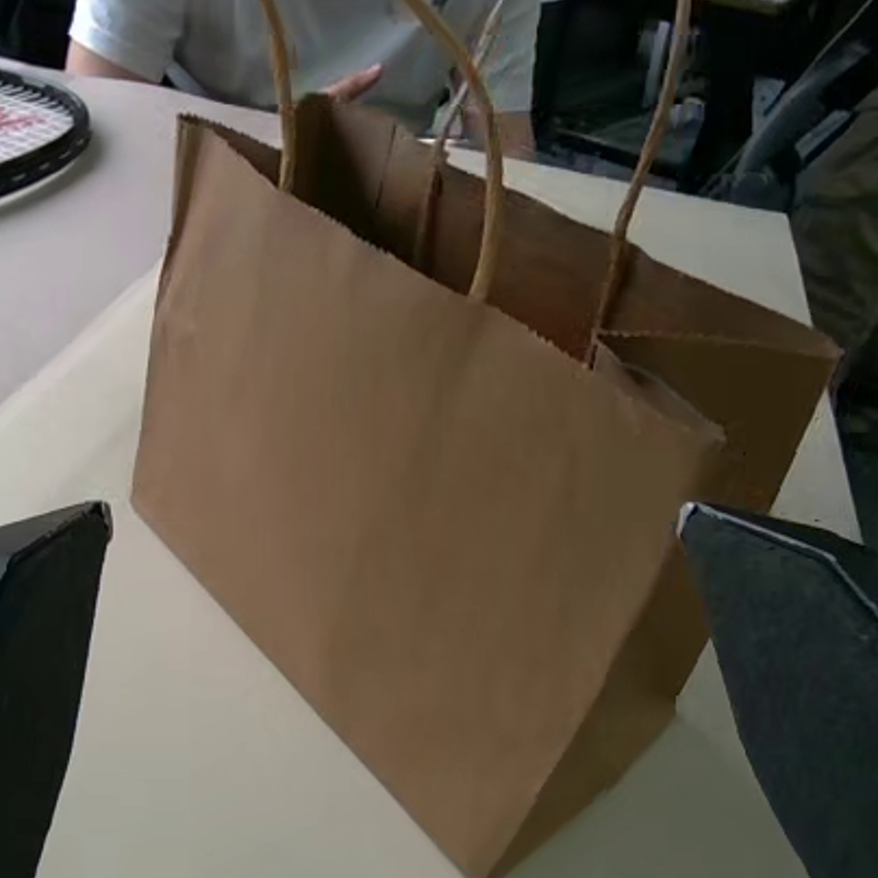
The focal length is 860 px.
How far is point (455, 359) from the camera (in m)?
0.21
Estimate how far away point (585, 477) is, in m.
0.19
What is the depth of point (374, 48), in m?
0.93
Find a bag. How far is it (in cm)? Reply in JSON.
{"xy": [422, 481], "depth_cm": 22.1}
